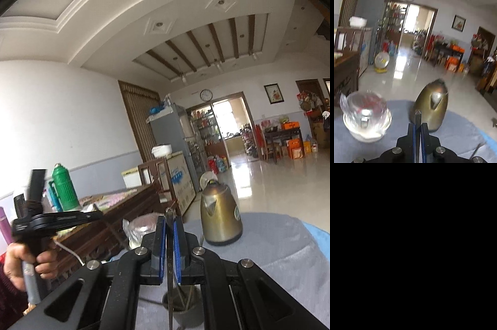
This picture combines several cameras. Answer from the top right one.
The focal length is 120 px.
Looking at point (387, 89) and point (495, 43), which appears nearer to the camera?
point (387, 89)

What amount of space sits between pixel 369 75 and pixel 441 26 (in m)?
3.267

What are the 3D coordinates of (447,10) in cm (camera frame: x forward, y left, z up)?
(389.3, -118.0, 270.6)

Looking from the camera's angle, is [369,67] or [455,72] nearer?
[369,67]

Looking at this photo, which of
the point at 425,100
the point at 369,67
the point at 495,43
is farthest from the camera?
the point at 495,43

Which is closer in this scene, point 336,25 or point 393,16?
point 336,25

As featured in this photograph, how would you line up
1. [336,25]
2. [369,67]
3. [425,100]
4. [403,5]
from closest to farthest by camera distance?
1. [425,100]
2. [336,25]
3. [369,67]
4. [403,5]

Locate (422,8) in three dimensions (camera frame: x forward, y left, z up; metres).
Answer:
(4.082, -0.262, 2.824)

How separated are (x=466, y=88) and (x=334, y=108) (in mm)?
3001

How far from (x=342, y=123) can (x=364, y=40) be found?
1.841 meters

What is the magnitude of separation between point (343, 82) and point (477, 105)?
7.798ft

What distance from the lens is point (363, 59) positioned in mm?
2198

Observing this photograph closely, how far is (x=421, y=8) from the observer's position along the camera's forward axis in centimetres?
399.7

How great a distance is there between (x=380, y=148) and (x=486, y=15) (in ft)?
18.050

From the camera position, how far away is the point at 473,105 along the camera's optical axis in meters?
2.208

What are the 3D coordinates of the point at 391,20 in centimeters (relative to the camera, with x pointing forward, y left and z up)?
(402.8, 86.5, 225.7)

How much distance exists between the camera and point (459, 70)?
4.290m

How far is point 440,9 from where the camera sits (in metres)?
3.895

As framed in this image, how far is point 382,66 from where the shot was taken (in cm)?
249.0

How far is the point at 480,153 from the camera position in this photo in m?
0.448

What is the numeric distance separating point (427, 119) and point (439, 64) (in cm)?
404.6

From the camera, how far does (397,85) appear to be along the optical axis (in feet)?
7.135

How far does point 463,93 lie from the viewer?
8.617ft
